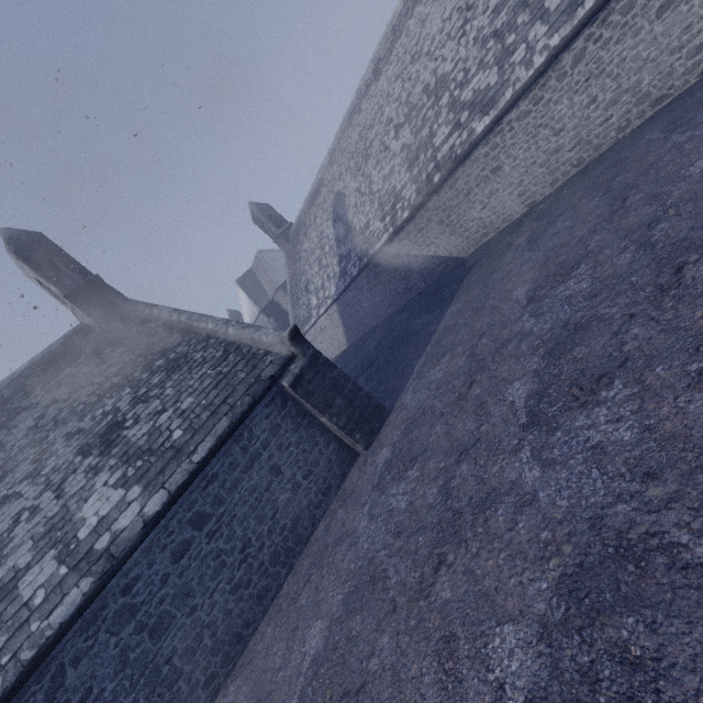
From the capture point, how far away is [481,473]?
4695 mm

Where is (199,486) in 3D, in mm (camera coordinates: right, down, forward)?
(-3026, 2677, 6992)

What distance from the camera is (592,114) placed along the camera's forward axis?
9406 millimetres

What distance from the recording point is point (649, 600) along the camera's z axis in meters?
2.45

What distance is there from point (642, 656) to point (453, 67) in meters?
15.4

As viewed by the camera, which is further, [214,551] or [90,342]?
[90,342]

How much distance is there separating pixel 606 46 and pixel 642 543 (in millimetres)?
11157

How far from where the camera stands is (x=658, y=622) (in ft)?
7.66

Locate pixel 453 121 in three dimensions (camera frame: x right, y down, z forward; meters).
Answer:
(3.47, -7.85, 11.99)

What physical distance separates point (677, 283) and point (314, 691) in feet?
22.0

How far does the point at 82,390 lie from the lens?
31.6 feet

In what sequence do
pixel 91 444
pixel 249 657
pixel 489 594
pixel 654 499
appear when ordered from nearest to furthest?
pixel 654 499, pixel 489 594, pixel 249 657, pixel 91 444

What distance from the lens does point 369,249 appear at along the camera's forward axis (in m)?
17.2

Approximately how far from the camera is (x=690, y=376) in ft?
10.9

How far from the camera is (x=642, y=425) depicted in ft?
11.1

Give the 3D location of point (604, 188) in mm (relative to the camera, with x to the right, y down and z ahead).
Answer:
(5762, -3713, 8000)

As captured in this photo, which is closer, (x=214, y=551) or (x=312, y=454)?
(x=214, y=551)

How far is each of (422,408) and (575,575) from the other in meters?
4.75

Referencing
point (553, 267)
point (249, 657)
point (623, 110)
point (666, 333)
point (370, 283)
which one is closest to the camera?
point (666, 333)

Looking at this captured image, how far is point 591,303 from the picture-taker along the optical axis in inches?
211

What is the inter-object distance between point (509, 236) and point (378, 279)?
25.1 feet

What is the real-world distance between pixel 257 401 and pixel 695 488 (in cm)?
698

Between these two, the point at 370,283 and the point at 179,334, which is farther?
the point at 370,283
